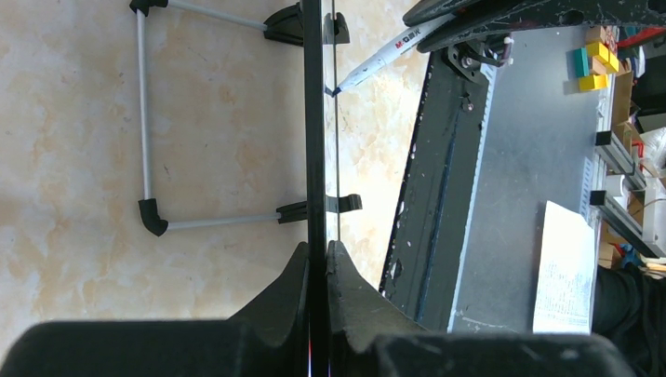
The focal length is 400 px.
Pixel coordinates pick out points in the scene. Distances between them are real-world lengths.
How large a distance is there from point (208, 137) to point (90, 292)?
0.125m

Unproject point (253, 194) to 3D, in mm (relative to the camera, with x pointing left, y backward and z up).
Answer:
(61, -307, -4)

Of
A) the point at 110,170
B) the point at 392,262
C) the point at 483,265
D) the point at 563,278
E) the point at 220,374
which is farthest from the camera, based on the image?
the point at 563,278

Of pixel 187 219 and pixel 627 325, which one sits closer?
pixel 187 219

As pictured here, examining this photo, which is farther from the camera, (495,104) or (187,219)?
(495,104)

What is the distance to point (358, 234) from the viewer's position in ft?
1.245

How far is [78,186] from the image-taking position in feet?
0.759

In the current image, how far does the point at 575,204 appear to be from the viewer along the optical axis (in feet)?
2.384

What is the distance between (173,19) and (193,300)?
19.3cm

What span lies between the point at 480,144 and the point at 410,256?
0.631ft

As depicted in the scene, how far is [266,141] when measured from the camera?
316 millimetres

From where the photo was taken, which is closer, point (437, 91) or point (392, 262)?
point (392, 262)

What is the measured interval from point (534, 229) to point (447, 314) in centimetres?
24.4

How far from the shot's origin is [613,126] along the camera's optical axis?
895 millimetres

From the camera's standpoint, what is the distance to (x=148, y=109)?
10.21 inches

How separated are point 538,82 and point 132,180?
0.621 metres

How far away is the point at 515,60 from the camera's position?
23.52 inches

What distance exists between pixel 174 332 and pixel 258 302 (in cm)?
5.7

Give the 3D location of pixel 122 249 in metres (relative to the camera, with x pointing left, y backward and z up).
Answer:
(0.132, -0.245, -0.038)

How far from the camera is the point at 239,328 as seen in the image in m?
0.033

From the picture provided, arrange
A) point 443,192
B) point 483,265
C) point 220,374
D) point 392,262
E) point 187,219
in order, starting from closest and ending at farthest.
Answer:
point 220,374
point 187,219
point 392,262
point 443,192
point 483,265

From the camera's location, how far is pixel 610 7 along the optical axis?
6.59 inches

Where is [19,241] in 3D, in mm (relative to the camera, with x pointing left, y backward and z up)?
(171, -211, -29)
